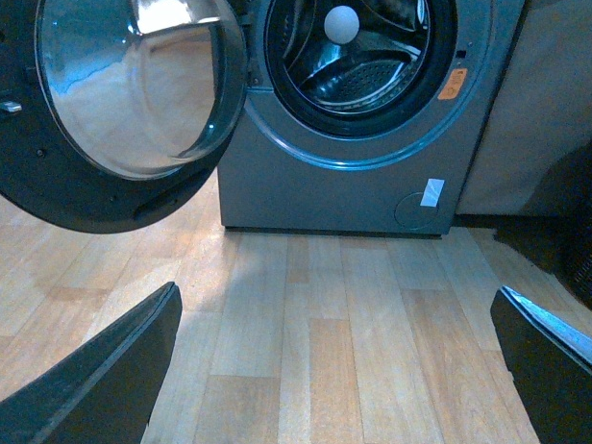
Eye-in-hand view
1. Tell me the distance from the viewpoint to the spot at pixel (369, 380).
69.4 centimeters
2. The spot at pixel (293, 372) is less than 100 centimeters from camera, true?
yep
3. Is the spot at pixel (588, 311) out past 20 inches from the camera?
yep
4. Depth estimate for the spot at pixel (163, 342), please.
9.1 centimeters
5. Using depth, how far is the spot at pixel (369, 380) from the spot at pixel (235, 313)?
30.3 centimeters
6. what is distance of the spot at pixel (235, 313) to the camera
81.5 centimeters
